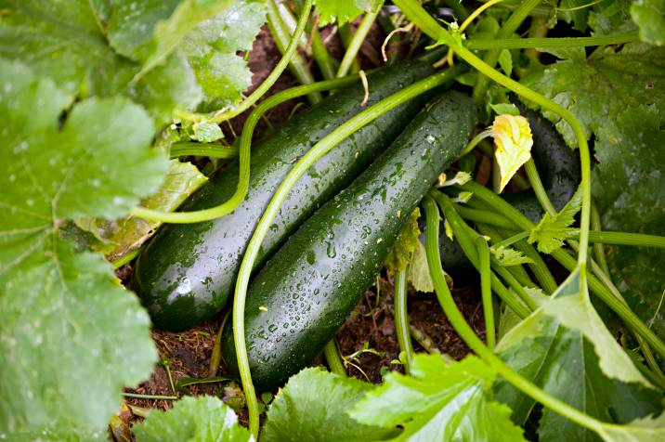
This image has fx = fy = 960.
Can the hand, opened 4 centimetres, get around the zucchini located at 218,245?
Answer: No.
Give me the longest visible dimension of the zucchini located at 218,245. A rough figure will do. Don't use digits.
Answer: Twenty-eight centimetres.
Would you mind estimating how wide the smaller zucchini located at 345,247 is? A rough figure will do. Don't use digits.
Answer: Six centimetres.
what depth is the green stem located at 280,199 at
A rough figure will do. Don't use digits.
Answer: Seventy centimetres.
